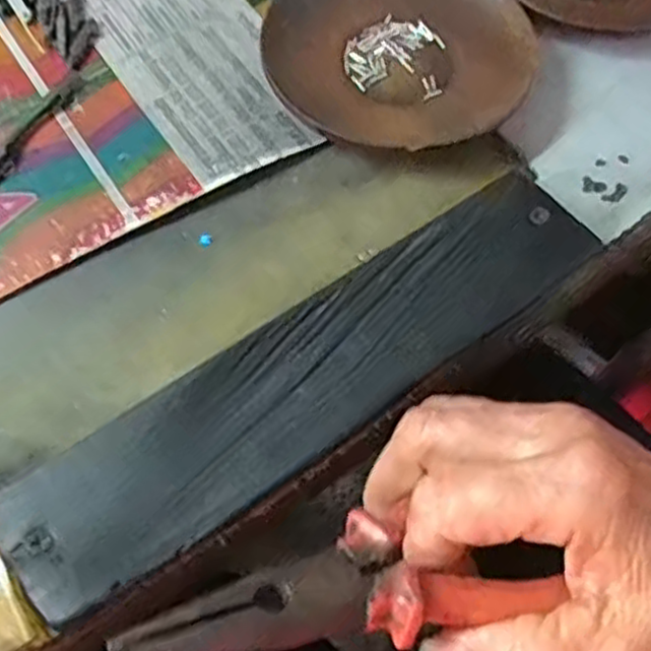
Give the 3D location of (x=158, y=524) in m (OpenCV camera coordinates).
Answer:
(-0.051, 0.062, 0.243)

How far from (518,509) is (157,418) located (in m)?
0.125

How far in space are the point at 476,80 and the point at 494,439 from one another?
17.7 centimetres

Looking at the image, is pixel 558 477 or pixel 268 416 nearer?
pixel 558 477

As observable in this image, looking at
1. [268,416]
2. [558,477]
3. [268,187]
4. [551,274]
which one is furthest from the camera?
[268,187]

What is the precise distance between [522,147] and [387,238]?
0.073 metres

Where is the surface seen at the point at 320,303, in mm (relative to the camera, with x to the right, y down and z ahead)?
(-1, -8, 276)

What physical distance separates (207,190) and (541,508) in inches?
7.29

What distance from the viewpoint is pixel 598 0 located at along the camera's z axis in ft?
1.157

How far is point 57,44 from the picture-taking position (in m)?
0.354

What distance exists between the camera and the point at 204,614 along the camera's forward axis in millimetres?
188

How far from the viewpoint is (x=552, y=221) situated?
29.0cm

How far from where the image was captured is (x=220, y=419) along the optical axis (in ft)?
0.846

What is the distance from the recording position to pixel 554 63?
0.331m

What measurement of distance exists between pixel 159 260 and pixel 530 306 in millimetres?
141

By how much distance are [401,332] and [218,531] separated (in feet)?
0.297

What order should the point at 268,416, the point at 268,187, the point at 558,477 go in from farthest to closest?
1. the point at 268,187
2. the point at 268,416
3. the point at 558,477

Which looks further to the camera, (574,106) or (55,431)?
(574,106)

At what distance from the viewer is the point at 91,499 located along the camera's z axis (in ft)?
0.812

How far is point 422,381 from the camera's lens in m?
0.265

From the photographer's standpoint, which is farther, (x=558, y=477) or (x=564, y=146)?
(x=564, y=146)

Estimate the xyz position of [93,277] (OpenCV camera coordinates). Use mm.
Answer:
(-86, -18, 298)

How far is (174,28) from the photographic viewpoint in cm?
36.0
